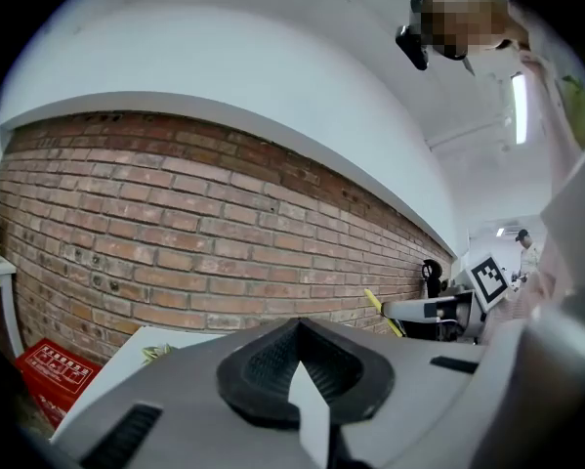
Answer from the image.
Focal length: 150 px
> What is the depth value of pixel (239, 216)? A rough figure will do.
approx. 46 cm
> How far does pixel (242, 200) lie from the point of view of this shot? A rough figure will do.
approx. 47 cm
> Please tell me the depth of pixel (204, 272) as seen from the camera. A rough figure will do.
approx. 40 cm
